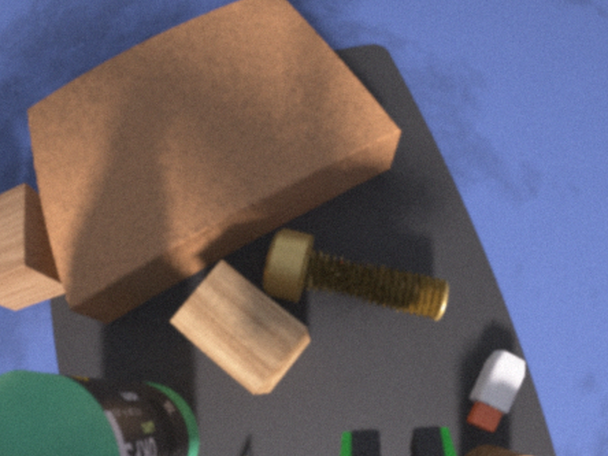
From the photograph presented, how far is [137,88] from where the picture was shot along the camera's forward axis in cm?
20.3

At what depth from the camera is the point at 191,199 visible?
17.6 centimetres

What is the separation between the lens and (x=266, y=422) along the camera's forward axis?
0.17 meters

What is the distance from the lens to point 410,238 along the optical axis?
0.669ft

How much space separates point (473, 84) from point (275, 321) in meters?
0.21

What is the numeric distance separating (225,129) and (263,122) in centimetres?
1.9

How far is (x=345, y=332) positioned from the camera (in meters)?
0.19

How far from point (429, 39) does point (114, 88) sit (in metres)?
0.21

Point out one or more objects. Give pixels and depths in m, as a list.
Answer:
- bolt [348, 278]: 0.173 m
- bottle [36, 455]: 0.071 m
- plug [496, 389]: 0.159 m
- block [241, 329]: 0.146 m
- box [197, 149]: 0.185 m

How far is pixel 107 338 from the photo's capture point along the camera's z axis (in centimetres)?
19.0

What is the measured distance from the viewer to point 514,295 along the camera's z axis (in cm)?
19.2

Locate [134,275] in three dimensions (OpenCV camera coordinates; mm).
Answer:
(-75, 20, 168)

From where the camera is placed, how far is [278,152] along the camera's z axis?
183 millimetres

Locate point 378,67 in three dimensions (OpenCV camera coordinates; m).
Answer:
(0.047, -0.105, 0.249)
